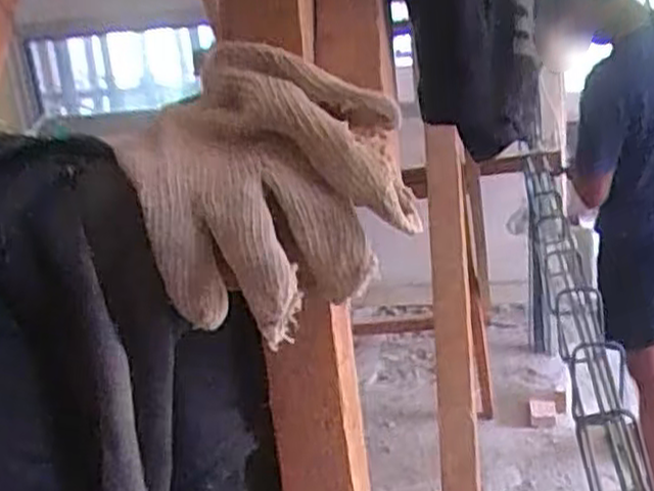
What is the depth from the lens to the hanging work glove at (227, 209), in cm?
35.0
